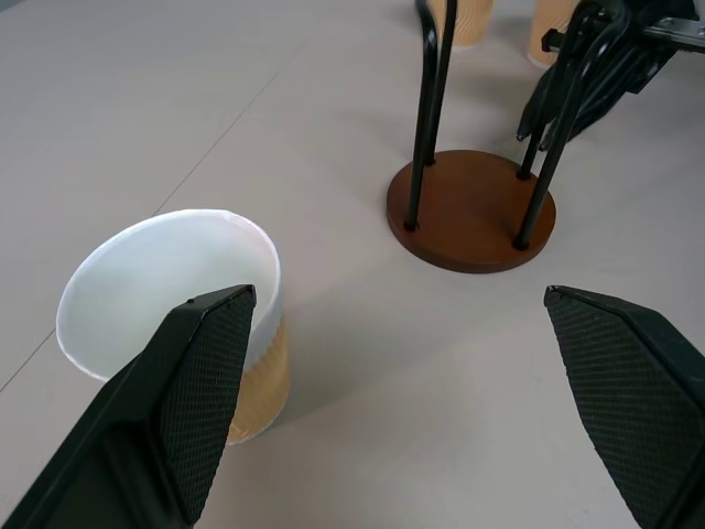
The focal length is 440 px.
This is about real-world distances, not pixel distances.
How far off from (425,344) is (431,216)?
0.082 meters

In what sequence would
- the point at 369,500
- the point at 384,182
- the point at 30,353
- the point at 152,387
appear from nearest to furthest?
1. the point at 152,387
2. the point at 369,500
3. the point at 30,353
4. the point at 384,182

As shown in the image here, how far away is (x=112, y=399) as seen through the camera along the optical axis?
0.199ft

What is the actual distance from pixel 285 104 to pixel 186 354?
344 millimetres

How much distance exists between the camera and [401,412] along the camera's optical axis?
0.207m

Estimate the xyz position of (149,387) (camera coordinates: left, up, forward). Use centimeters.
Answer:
(2.9, -1.7, 6.2)

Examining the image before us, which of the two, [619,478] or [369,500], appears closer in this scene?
[619,478]

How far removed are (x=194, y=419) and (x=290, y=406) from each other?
0.149 meters

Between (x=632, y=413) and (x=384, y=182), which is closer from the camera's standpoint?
(x=632, y=413)

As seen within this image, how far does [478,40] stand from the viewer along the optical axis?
0.418 metres

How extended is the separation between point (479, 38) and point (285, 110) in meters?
0.207

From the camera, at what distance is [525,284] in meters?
0.246

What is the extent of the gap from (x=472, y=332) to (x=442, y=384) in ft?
0.112

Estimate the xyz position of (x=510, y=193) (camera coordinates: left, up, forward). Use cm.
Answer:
(-10.0, 4.7, 27.5)

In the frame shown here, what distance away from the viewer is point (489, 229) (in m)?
0.258

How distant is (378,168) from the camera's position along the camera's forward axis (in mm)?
313

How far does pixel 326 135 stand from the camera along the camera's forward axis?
340 mm

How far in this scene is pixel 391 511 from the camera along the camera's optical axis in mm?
180

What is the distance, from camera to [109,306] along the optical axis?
152mm

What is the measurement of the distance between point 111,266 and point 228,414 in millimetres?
98

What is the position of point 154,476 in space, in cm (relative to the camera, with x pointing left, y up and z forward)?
(2.8, -3.0, 6.1)

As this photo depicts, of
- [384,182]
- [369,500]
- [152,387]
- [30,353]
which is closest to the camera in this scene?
[152,387]
